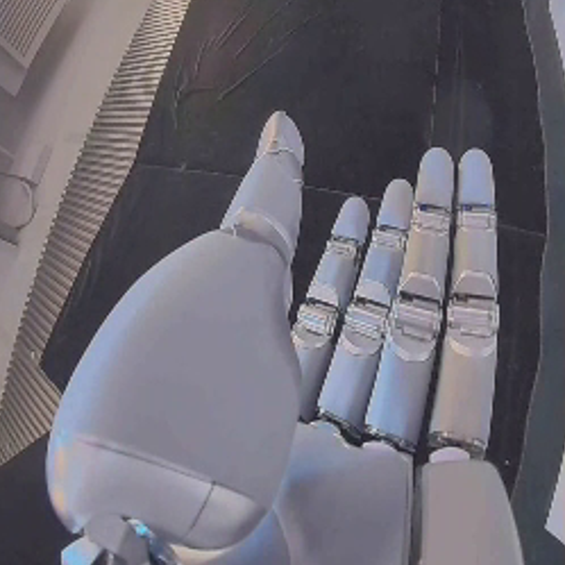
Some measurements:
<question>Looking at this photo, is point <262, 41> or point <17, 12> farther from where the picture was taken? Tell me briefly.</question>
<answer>Looks like point <17, 12>.</answer>
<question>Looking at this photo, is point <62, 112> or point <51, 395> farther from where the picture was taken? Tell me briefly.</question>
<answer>Looks like point <62, 112>.</answer>
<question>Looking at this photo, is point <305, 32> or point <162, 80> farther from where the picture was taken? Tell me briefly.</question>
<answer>Looks like point <162, 80>.</answer>
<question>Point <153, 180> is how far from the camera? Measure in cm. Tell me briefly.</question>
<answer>Roughly 96.6 cm.</answer>
